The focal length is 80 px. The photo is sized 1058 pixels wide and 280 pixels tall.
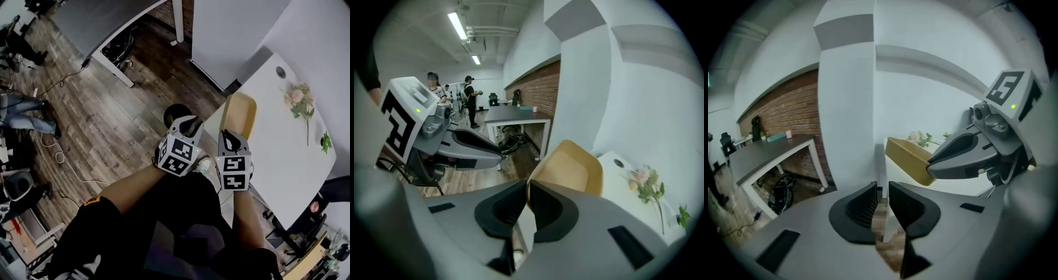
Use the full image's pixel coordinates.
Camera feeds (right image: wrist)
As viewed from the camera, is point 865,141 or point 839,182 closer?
point 865,141

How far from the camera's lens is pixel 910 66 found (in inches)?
22.34

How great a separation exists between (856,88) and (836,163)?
61.5cm

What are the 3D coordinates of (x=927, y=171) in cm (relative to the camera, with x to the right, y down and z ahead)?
(7.6, 5.1, 12.5)

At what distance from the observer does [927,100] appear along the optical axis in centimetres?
67.5

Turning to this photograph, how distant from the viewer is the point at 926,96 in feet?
2.17

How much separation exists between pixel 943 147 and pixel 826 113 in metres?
0.68

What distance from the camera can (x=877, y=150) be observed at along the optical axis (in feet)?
2.69

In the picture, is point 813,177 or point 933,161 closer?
point 933,161

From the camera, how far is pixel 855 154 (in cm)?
62.7

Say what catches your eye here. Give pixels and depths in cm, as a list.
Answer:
- container [907,159]: 16.5 cm

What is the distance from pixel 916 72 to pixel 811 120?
1.13 meters

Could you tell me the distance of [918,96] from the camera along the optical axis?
0.66 metres

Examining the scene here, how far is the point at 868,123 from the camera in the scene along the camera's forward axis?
21.70 inches

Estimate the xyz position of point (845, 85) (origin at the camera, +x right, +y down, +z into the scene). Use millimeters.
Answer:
(-237, -366, 460)

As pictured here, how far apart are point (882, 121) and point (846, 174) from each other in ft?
1.93

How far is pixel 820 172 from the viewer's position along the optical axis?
860 millimetres

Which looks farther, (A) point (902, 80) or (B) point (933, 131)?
(B) point (933, 131)
